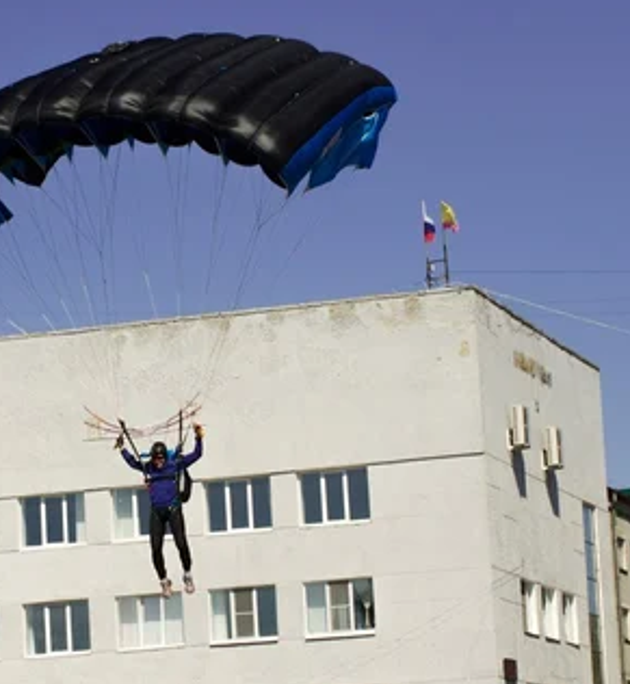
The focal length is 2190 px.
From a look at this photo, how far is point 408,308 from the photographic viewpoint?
2158 inches

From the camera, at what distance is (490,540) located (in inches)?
2105

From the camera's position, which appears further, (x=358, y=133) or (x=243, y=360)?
(x=243, y=360)

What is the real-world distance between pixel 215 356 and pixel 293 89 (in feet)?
93.6

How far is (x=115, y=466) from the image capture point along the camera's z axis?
182 ft

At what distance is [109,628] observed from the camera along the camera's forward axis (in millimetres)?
55259

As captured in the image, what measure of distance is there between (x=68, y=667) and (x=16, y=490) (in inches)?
189

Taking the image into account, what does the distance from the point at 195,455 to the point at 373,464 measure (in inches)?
1082

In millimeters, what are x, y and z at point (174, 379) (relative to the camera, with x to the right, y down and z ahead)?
(-3623, 974, 56421)

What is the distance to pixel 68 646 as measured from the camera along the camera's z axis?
55709 mm

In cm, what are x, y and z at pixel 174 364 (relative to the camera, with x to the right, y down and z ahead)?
(-363, 58, 5653)

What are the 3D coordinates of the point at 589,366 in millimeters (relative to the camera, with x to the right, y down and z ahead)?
(7992, 729, 63994)

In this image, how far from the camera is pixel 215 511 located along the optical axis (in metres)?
54.9

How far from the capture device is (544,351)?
5994 cm

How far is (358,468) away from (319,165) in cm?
2680

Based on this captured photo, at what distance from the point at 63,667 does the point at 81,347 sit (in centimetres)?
828

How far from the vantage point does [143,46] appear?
28.5m

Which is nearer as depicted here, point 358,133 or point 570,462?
point 358,133

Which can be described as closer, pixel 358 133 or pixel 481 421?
pixel 358 133

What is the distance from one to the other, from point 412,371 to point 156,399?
22.4 feet

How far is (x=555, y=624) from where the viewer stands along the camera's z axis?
191 ft
